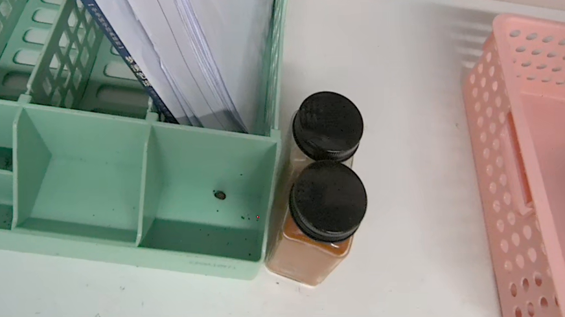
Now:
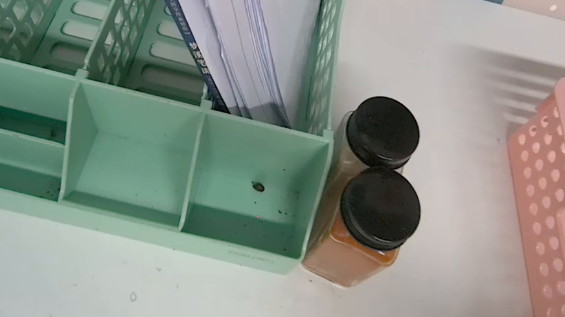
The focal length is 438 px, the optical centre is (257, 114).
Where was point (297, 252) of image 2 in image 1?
[258, 255]
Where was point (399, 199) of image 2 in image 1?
[347, 190]
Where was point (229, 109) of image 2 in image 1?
[177, 119]
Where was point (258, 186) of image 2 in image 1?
[219, 194]
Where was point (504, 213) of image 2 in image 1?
[466, 196]
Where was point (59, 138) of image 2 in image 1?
[10, 166]
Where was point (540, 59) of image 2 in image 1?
hidden
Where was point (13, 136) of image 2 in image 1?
out of view
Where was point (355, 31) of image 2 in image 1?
[309, 32]
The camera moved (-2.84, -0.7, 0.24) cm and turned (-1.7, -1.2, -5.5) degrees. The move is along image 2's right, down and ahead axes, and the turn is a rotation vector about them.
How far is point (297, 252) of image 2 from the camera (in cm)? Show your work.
Match in image 1: (258, 255)
Lens distortion: small, but non-square pixels can throw off triangulation
Depth by eye ≈ 29.8 cm
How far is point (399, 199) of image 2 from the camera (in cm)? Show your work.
Match in image 1: (347, 190)
Lens distortion: small
Without the rotation = (347, 190) rotated by (1.7, 1.2, 5.5) degrees = (349, 186)
Shift in x = 349 - 399 = -50 px
Pixels from centre = 349 - 257 = 92 px
Depth = (focal length × move right - pixels from centre × move ahead) / shift = (438 × (-2.84) - 92 × 0.24) / (-50) = (-1243.92 - 22.08) / (-50) = -1266 / (-50) = 25.3 cm
